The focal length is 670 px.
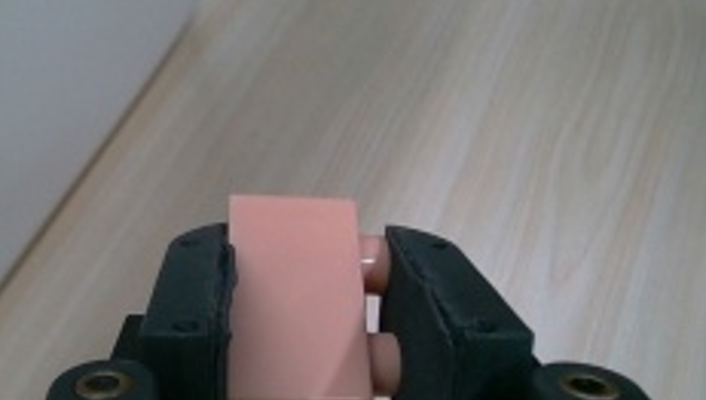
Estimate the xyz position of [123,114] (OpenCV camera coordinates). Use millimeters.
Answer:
(-79, -29, 221)

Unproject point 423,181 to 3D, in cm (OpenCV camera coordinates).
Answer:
(2.3, -0.6, 23.6)

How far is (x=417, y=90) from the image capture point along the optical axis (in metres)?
0.26

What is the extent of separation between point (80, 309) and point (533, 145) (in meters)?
0.17

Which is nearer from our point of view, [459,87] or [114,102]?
[114,102]

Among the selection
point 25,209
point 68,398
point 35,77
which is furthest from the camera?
point 25,209

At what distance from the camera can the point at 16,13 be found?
0.12 m

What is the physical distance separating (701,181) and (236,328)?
226 millimetres

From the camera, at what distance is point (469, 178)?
24.2cm

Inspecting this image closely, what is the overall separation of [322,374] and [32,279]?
12.8 cm

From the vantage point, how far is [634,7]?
0.32 meters

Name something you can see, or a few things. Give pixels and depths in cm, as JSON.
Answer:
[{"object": "clamped pink block", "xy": [301, 322], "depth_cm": 9.6}]

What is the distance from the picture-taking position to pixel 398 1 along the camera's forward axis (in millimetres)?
284

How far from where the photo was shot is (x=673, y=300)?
0.769ft

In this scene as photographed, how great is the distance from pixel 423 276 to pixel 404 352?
0.01 m

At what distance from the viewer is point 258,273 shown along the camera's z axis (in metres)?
0.10

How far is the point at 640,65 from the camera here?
295 millimetres
